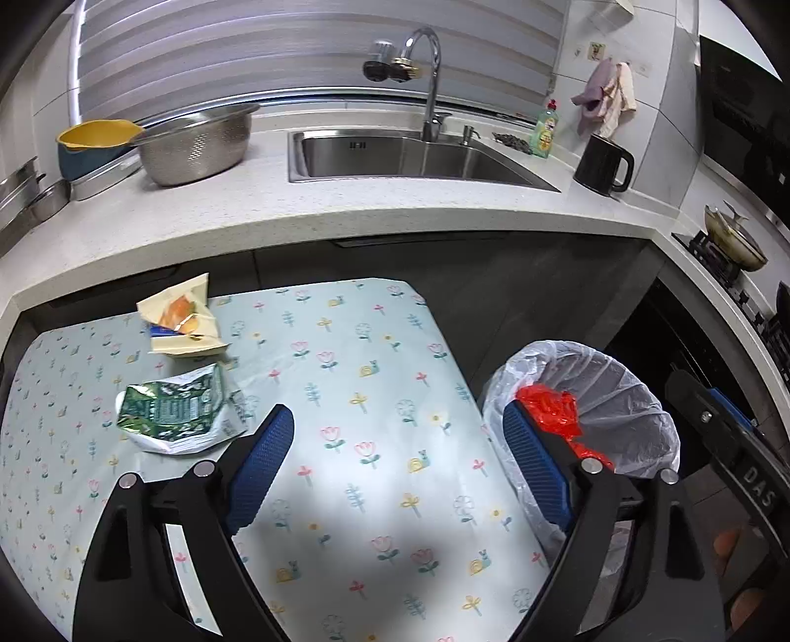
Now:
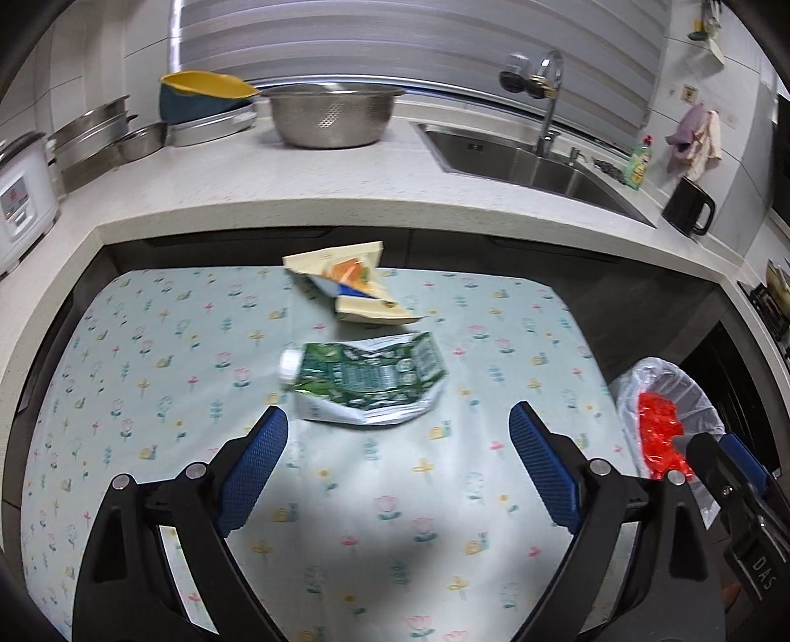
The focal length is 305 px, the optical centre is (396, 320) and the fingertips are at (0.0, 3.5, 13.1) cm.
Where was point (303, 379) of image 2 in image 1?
[122, 417]
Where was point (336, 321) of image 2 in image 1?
[171, 358]
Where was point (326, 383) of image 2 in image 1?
[140, 419]
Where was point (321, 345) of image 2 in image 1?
[141, 385]
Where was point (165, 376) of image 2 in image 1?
[63, 424]
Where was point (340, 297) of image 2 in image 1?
[152, 339]
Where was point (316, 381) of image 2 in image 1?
[132, 418]
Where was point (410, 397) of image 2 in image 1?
[205, 427]
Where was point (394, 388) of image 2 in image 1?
[196, 419]
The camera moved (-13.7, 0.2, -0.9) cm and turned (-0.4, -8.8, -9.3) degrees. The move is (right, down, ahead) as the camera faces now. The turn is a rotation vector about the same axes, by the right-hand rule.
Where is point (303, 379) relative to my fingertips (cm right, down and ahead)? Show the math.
Same point in image 1: (122, 417)
Lens distortion: too large to triangulate
Depth ≈ 19.9 cm
Right of the camera ≈ -6.3 cm
Down from the camera ≈ 4.0 cm
From the fingertips = (right, down, depth) - fingertips = (-6.3, 4.0, 19.9) - (0.0, 3.5, 13.1) = (-6.3, 0.5, 6.8) cm
Between the fingers? no
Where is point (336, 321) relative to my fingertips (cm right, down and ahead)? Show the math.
Same point in image 1: (171, 358)
Lens distortion: too large to triangulate
Depth ≈ 29.7 cm
Right of the camera = (x - centre x) · depth / focal length = (336 - 396) · 29.7 / 305 = -5.8 cm
Down from the camera = (y - centre y) · depth / focal length = (321 - 320) · 29.7 / 305 = 0.1 cm
From the fingertips = (right, down, depth) - fingertips = (-5.8, 0.1, 29.7) - (0.0, 3.5, 13.1) = (-5.8, -3.4, 16.6) cm
Between the fingers? no
